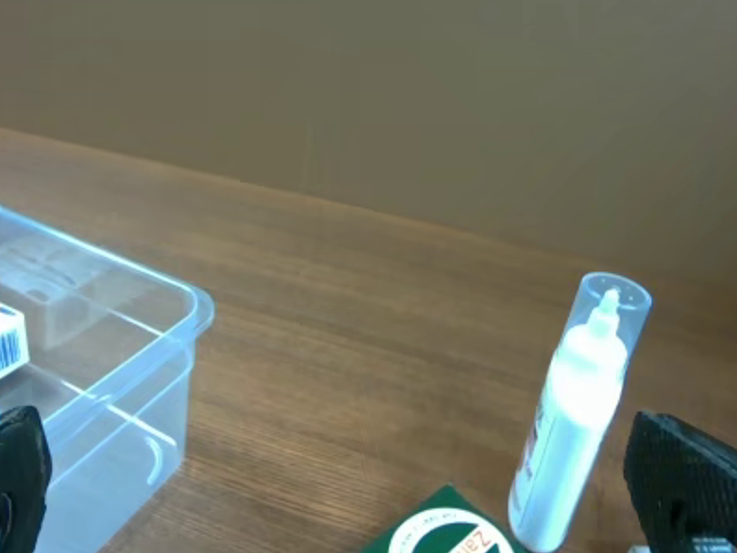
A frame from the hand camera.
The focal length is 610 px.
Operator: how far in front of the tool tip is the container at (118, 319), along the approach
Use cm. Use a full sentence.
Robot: For the fingertips to be even with the container at (118, 319), the arm must advance 22.0cm.
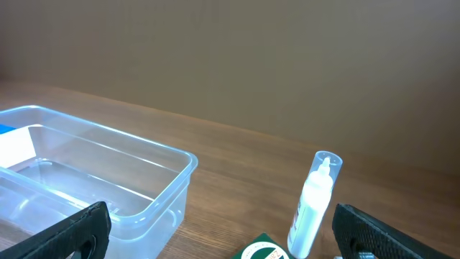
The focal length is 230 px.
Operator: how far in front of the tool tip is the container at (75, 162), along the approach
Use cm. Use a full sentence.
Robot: For the fingertips to be even with the container at (75, 162), the arm must advance 26.3cm.
